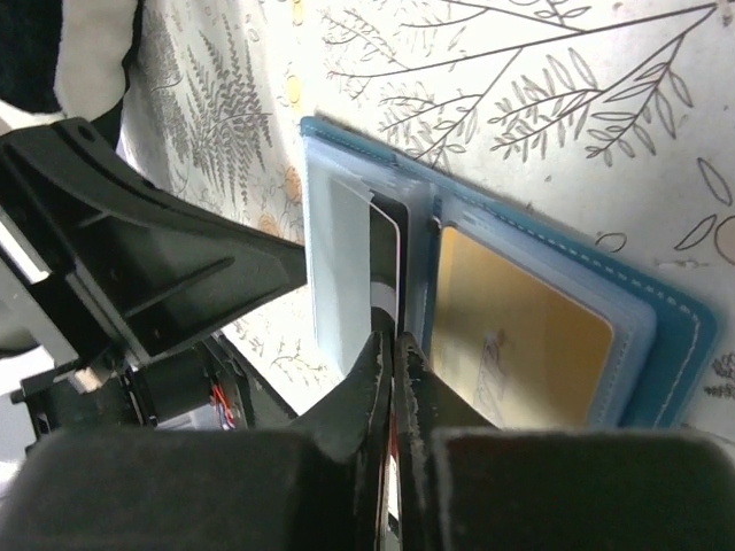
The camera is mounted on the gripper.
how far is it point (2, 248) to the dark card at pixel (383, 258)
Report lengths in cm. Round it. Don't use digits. fourteen centimetres
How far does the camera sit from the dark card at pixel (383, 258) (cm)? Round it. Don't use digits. sixteen centimetres
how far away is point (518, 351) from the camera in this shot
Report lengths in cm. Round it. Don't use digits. thirteen centimetres
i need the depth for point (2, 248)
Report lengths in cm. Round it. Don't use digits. eighteen centimetres
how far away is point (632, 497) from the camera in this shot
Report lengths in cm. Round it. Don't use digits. three centimetres
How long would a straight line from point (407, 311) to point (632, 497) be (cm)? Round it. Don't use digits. thirteen centimetres
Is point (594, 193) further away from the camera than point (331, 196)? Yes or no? no
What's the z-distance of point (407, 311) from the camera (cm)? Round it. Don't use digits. sixteen centimetres
